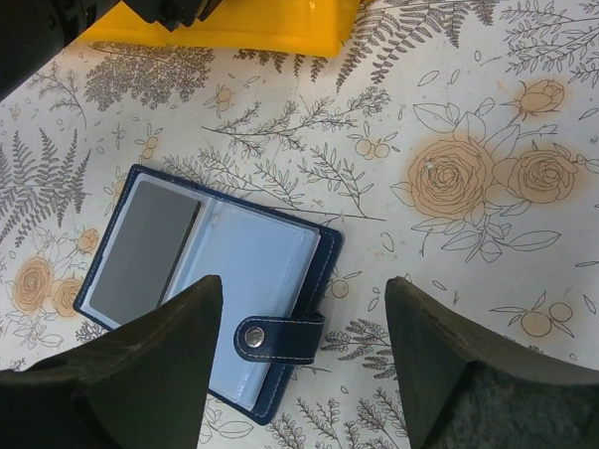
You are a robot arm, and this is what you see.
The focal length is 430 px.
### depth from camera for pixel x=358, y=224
22.4cm

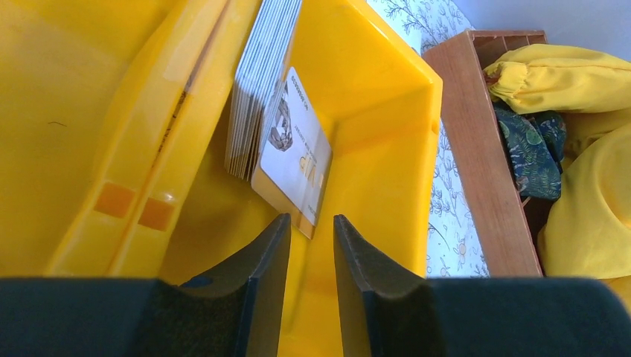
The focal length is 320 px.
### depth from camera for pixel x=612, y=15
41.0cm

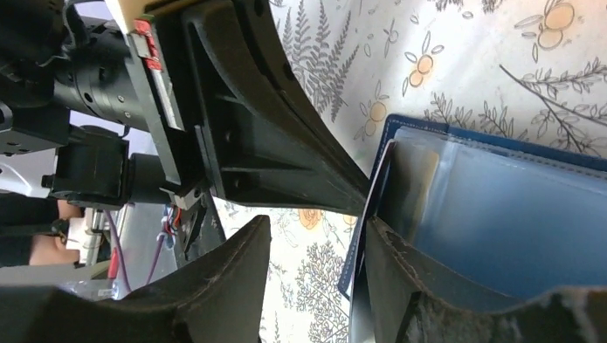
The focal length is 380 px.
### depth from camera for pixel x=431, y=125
17.6cm

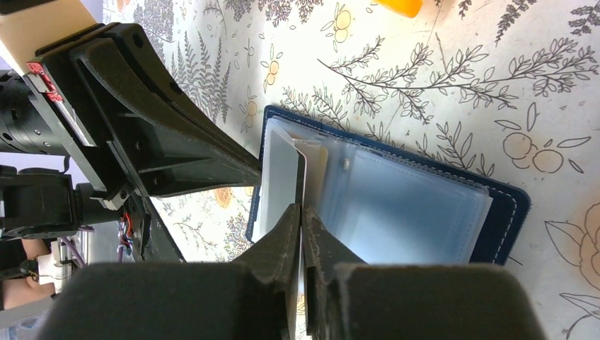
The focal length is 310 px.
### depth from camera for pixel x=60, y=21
16.3cm

